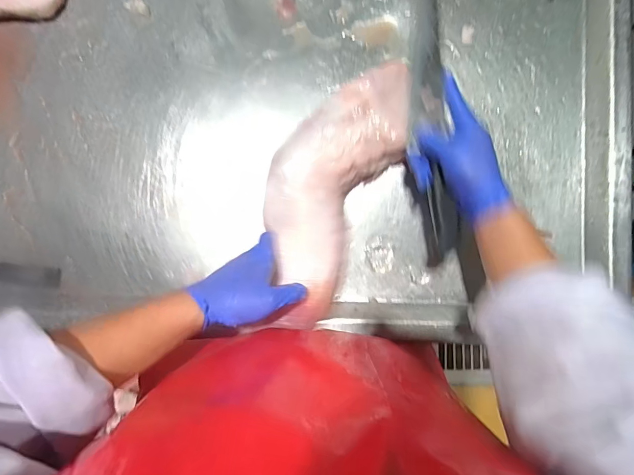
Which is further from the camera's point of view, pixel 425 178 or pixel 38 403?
pixel 425 178

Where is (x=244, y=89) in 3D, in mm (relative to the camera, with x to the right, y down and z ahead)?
(-108, -218, 562)

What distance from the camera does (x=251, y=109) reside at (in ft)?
1.843

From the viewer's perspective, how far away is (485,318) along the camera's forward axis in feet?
1.270

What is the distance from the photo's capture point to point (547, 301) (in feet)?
1.091

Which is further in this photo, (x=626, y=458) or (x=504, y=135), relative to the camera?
(x=504, y=135)

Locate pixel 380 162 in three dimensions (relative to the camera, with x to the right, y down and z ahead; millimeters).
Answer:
(87, -102, 520)

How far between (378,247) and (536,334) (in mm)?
240

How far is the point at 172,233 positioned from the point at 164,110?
0.610ft

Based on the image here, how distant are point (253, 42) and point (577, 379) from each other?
1.855 ft

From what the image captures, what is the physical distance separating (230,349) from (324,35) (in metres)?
0.456

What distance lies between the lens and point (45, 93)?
58.6cm

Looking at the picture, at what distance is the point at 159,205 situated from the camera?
558 mm

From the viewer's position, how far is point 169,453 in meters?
0.209

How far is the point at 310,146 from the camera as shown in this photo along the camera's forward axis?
482 millimetres

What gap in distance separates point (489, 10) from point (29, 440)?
712 millimetres

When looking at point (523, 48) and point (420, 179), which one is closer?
point (420, 179)

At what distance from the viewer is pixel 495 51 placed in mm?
538

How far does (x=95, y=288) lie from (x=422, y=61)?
1.764ft

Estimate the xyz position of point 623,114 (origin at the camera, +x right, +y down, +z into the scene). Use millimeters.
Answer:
(402, -161, 498)

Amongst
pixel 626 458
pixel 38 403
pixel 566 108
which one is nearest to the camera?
pixel 626 458

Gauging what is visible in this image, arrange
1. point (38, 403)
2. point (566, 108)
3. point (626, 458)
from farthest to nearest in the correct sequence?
point (566, 108) > point (38, 403) > point (626, 458)

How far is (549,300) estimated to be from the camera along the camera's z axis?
13.09 inches
